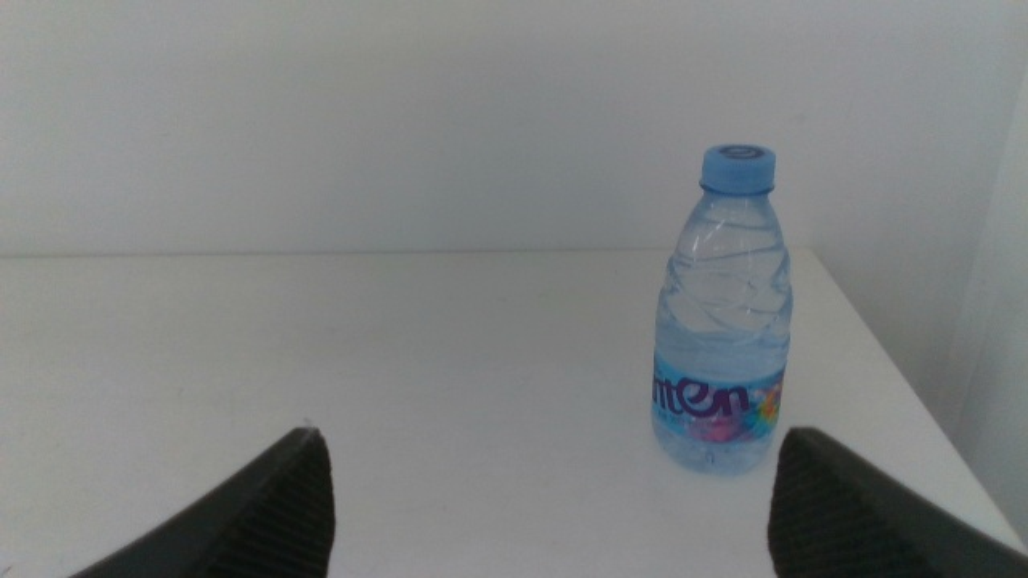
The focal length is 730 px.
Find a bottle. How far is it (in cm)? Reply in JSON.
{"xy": [726, 294], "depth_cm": 33.2}
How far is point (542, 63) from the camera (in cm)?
56.9
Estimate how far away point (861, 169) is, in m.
0.597
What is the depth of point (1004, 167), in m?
0.580
